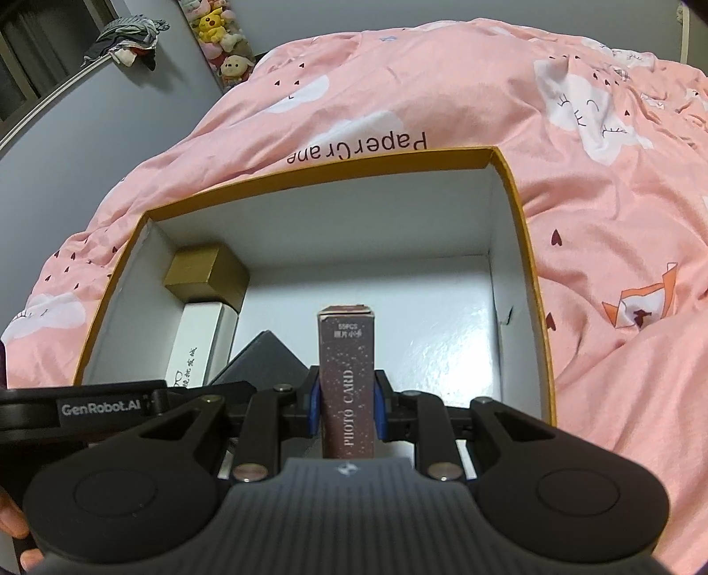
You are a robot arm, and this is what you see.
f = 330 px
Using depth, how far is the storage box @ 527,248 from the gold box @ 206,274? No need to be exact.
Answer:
About 25 cm
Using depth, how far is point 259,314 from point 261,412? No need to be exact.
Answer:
About 24 cm
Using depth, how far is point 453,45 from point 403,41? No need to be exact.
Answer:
About 11 cm
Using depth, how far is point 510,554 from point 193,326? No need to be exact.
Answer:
About 31 cm
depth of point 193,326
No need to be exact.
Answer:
About 29 cm
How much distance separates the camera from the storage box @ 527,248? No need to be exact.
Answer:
About 15 cm
